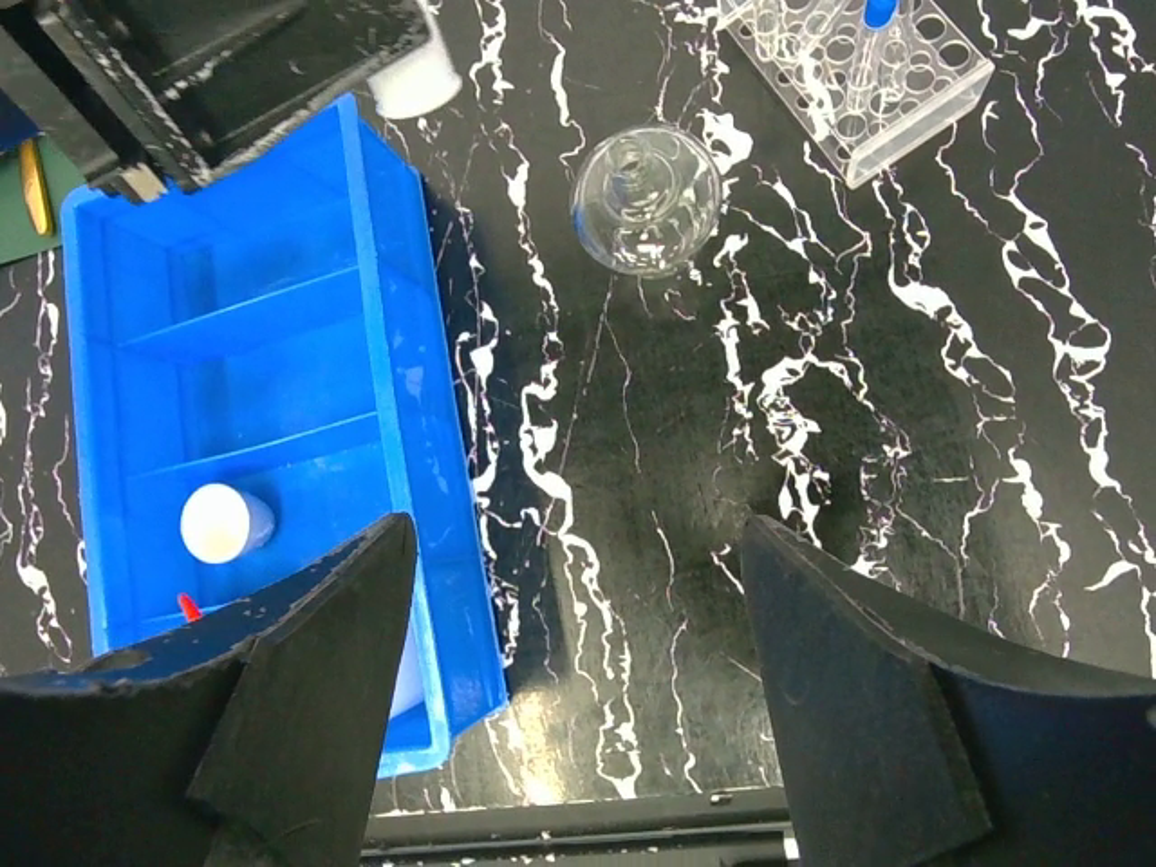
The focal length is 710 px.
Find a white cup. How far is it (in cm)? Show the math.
Pixel: (226, 522)
Endpoints: (182, 539), (261, 502)
Size in pixels = √((261 - 182)² + (539 - 502)²) = 87 px
Real size ≈ 4.9 cm
Depth = focal length × real size / size in pixels = 710 × 4.9 / 87 = 40.0 cm
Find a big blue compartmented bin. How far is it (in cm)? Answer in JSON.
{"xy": [259, 333], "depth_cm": 44.1}
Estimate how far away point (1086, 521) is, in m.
0.335
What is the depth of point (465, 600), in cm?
37.9
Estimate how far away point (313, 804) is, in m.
0.093
